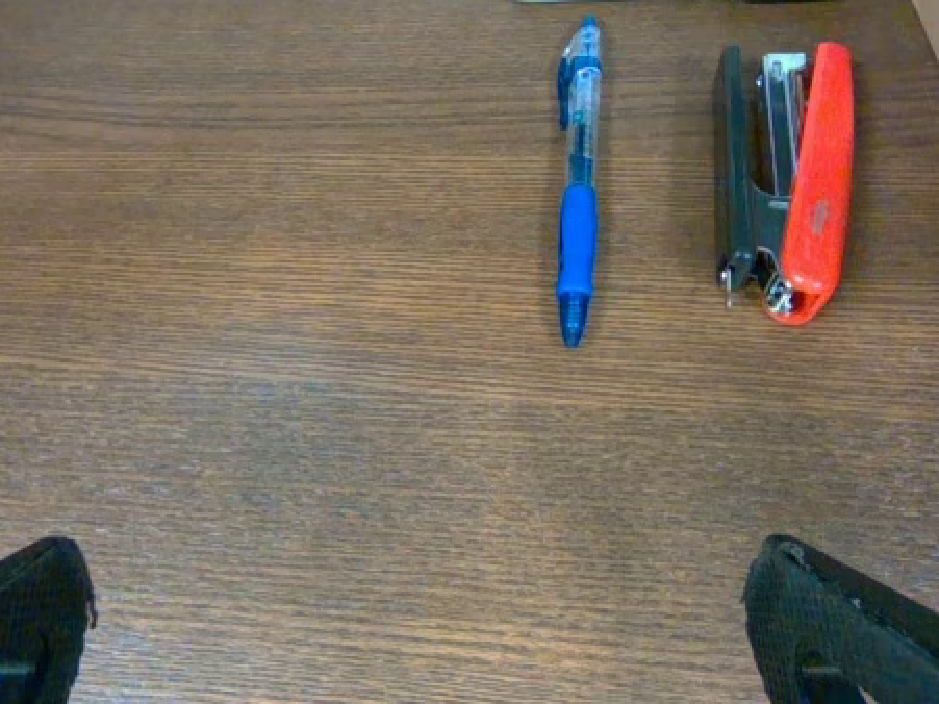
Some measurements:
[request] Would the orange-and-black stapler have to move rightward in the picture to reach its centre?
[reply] No
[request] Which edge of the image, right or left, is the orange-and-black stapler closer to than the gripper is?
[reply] Right
